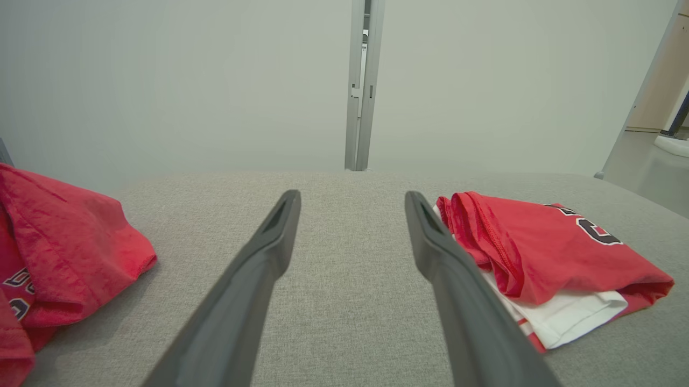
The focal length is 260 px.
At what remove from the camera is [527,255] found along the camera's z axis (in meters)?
0.260

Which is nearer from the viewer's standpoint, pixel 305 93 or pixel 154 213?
pixel 154 213

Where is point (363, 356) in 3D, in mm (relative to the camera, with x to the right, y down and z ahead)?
(15, 139, 210)

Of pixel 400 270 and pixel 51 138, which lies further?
pixel 51 138

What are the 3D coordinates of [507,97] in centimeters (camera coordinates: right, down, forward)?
(51.3, -27.7, 81.0)

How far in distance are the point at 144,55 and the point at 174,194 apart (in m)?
0.492

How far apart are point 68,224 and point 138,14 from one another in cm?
68.6

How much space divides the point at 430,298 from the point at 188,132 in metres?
0.786

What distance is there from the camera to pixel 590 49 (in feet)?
2.512

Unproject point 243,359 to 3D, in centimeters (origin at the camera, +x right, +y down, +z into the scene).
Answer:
(-2.3, 4.0, 5.9)

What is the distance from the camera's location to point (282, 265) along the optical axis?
0.083m

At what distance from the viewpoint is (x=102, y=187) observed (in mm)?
798

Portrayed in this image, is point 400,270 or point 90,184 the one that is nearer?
point 400,270

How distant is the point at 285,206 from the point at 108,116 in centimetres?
91.5

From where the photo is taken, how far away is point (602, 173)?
3.188 feet

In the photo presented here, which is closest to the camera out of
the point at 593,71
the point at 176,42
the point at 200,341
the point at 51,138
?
the point at 200,341

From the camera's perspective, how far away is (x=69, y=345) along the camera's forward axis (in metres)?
0.199

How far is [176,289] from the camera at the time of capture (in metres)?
0.253

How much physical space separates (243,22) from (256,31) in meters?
0.037

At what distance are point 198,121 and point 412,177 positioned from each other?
627 millimetres

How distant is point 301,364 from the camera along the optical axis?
0.203m

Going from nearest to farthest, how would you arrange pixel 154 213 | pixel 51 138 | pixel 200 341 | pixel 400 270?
1. pixel 200 341
2. pixel 400 270
3. pixel 154 213
4. pixel 51 138

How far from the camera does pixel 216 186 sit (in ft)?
1.454
